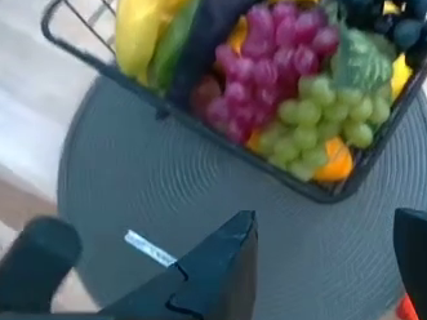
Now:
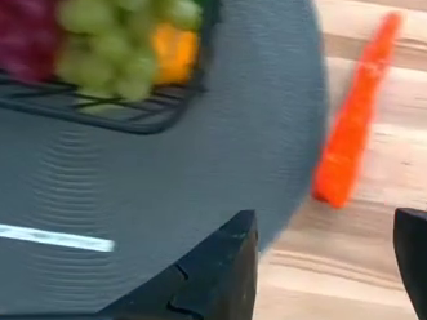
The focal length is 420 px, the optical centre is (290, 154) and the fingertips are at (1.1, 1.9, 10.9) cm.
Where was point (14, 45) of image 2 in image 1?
[244, 115]
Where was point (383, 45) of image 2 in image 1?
out of view
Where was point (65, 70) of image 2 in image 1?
[264, 142]
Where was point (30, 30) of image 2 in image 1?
[258, 110]
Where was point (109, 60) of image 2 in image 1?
[298, 145]
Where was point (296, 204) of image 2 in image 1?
[378, 315]
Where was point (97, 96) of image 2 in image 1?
[278, 166]
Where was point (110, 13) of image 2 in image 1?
[317, 117]
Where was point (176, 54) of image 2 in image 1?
[336, 161]
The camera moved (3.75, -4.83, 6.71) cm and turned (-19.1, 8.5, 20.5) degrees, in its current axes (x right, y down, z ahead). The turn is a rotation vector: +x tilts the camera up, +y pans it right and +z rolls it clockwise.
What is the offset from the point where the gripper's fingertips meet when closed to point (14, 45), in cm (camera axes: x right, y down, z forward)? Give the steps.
Same point in image 1: (244, 115)
Lens distortion: small
Without the rotation = (244, 115) rotated by (19.1, -8.5, -20.5) degrees = (134, -3)
Disparity in x = 134 - 14 = 120 px
Pixels from centre = 134 - 290 = -156 px
Depth = (focal length * move right - pixels from centre * move ahead) / disparity = (420 * 3.75 - (-156) * 6.71) / 120 = (1575 - (-1046.76)) / 120 = 2621.76 / 120 = 21.8 cm
Right of the camera ≈ -14.5 cm
Down from the camera ≈ -5.7 cm
Offset = (right, down, depth) - fingertips = (-14.5, -5.7, 21.8) - (1.1, 1.9, 10.9) = (-15.6, -7.6, 10.9) cm
Would closing now pinch that exact spot? no
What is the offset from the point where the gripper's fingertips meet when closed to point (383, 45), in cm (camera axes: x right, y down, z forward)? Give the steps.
Same point in image 1: out of view, so can't triangulate
Depth by eye ≈ 30.4 cm
Right of the camera = (x - centre x) * depth / focal length = (383 - 290) * 30.4 / 420 = 6.7 cm
Down from the camera = (y - centre y) * depth / focal length = (45 - 154) * 30.4 / 420 = -7.9 cm
Offset = (right, down, depth) - fingertips = (6.7, -7.9, 30.4) - (1.1, 1.9, 10.9) = (5.6, -9.8, 19.5) cm
Would closing now pinch that exact spot? no
